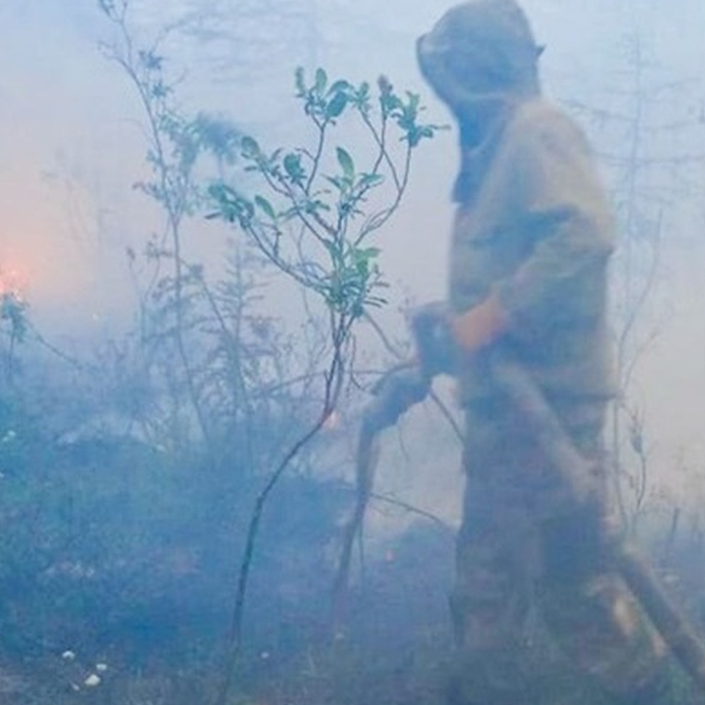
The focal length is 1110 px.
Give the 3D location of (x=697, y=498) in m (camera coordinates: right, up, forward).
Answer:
(2.84, -1.21, 9.16)

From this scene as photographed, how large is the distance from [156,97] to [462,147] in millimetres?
4947

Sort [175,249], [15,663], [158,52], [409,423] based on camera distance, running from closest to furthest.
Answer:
[15,663] → [175,249] → [409,423] → [158,52]

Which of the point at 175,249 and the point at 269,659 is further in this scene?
the point at 175,249

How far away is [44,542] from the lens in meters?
7.60

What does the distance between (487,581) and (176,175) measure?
633 cm

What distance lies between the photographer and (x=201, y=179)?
18.4 metres

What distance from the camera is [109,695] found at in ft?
18.9

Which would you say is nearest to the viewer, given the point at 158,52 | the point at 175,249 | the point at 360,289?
the point at 360,289

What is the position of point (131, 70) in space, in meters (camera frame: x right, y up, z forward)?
(-1.82, 2.32, 9.23)

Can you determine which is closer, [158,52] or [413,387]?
[413,387]

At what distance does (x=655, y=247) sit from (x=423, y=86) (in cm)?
1746

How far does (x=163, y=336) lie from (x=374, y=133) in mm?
5441

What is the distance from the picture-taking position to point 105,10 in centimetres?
947

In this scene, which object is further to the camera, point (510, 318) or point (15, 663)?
point (15, 663)

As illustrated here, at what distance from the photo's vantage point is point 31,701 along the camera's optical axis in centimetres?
572

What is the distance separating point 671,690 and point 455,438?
582 cm

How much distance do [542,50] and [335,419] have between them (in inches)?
228

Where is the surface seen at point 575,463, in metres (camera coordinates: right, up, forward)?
(1.01, -0.50, 5.02)

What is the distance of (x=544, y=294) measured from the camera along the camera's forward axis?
483 centimetres

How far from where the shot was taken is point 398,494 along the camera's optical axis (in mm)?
10240

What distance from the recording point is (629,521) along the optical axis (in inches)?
327

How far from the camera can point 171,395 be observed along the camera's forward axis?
10200mm
